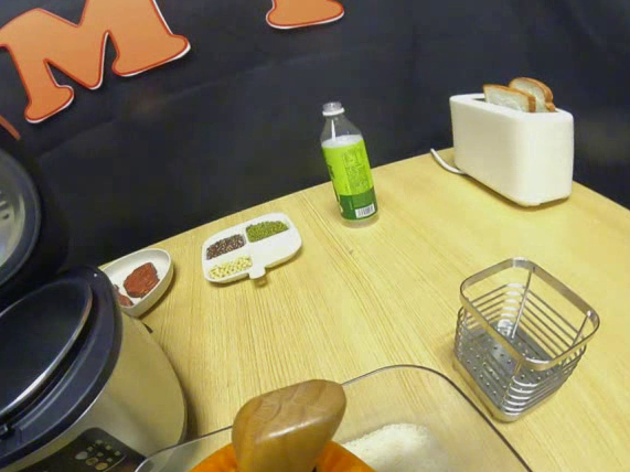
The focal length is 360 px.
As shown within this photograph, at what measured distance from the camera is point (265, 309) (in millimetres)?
411

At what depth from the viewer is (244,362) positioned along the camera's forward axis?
339 mm

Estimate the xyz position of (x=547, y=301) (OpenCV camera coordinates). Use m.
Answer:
(0.239, 0.065, 0.293)

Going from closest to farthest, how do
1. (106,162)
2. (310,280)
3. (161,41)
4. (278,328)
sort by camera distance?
(278,328) < (310,280) < (161,41) < (106,162)

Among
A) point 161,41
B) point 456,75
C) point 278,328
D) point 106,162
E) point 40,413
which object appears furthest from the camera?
point 456,75

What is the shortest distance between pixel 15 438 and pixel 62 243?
9.62 inches

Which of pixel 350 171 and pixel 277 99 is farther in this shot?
pixel 277 99

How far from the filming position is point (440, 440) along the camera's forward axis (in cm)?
19.6

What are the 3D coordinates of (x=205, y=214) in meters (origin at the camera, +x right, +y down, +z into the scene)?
(-0.229, -0.055, 0.720)

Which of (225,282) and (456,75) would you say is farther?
(456,75)

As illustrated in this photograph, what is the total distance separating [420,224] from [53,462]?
0.513 metres

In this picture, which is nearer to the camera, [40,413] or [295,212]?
[40,413]

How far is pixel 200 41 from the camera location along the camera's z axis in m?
0.537

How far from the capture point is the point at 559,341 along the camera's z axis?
0.252 m

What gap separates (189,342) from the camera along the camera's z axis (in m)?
0.386

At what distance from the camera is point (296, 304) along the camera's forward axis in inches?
15.92

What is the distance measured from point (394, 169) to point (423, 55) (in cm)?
31.0

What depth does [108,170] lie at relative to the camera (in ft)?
1.982

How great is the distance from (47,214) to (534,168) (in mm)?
587

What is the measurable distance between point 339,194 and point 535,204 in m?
0.298

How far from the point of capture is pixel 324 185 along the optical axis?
27.73 inches

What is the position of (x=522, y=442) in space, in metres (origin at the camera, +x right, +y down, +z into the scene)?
(0.167, 0.167, 0.187)

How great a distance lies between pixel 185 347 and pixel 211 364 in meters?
0.053
